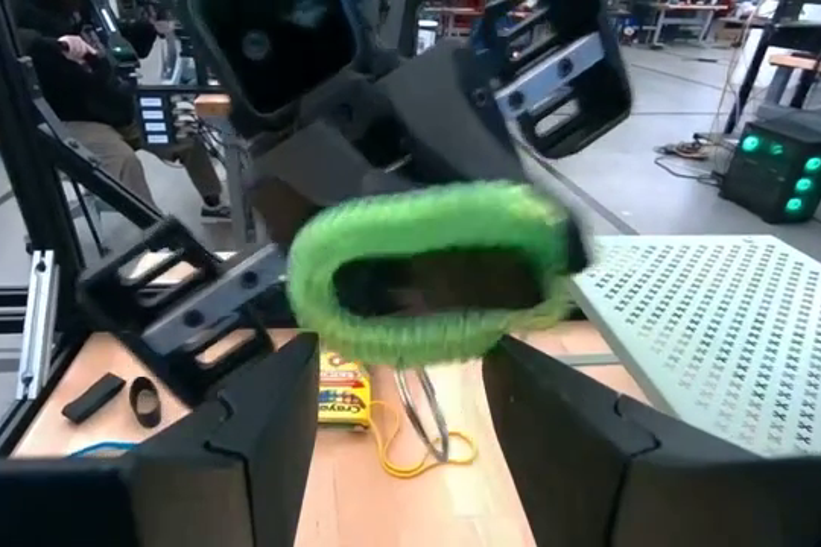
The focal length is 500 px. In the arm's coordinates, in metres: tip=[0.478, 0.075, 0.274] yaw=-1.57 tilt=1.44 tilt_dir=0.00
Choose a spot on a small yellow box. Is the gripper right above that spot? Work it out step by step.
Small yellow box: pixel (344, 377)
Going straight down, the gripper lands at: (409, 355)
Error right in the image ≈ -0.029 m
Error up in the image ≈ 0.303 m (measured in the arm's xy plane; from this camera angle, the point appears below the landing spot)
Image right, in the arm's axes = (cos(yaw), sin(yaw)) = (cos(-1.57), sin(-1.57)) = (0.001, -1.000)
Image up, in the arm's axes = (-sin(yaw), cos(yaw)) = (1.000, 0.001)
Move = error right * image right + error up * image up = -0.029 * (0.001, -1.000) + 0.303 * (1.000, 0.001) = (0.303, 0.029) m
New position = tip + move = (0.478, 0.075) + (0.303, 0.029) = (0.781, 0.104) m
Length of the move = sqrt(0.303^2 + 0.029^2) = 0.304 m
Lined up (within 0.02 m)? 0.304 >= 0.02, so no
